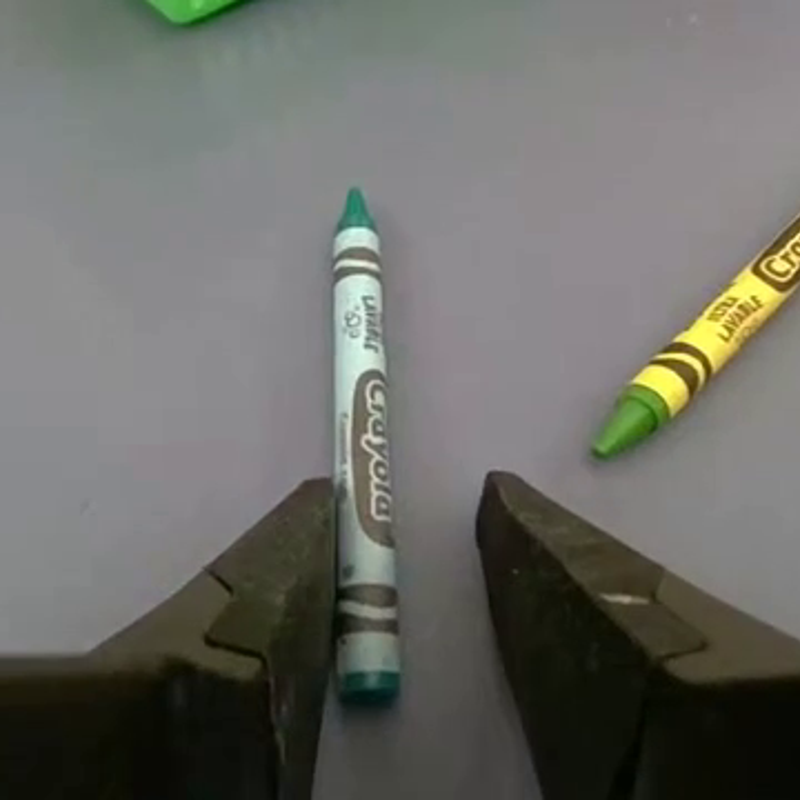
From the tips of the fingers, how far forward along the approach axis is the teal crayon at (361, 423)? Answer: About 0.7 centimeters.
